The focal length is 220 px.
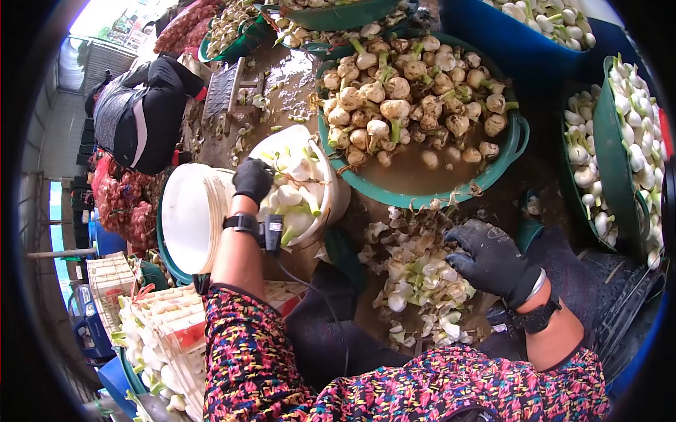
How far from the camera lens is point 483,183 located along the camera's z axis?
42.7cm

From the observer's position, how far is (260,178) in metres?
0.39

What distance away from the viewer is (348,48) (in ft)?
1.82

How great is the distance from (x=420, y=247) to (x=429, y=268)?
65 mm

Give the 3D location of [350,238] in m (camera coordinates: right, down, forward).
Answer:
(0.003, 0.093, 0.700)

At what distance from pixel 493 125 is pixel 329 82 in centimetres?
43.7

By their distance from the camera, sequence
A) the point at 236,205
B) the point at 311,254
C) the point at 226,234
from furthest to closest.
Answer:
the point at 311,254 → the point at 236,205 → the point at 226,234

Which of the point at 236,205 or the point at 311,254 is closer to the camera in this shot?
the point at 236,205

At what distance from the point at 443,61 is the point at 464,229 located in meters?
0.46

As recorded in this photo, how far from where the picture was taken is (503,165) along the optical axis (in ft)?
1.38

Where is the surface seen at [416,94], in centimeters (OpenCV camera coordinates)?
(16.3, -28.3, 46.0)

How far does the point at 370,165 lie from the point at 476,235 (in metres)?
0.37

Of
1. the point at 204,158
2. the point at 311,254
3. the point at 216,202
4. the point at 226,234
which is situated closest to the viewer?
the point at 226,234

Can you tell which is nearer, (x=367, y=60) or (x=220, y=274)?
(x=220, y=274)

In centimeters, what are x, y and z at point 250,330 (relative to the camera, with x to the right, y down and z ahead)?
(-11.2, 13.6, 20.0)

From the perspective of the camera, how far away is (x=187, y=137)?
102.1 cm

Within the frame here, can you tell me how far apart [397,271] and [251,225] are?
0.46m

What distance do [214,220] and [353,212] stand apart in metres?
0.43

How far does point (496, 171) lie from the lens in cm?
42.6

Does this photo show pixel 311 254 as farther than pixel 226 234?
Yes

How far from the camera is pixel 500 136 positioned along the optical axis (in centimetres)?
45.5

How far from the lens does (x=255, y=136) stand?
84.8 cm

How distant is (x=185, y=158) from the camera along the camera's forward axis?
2.839ft
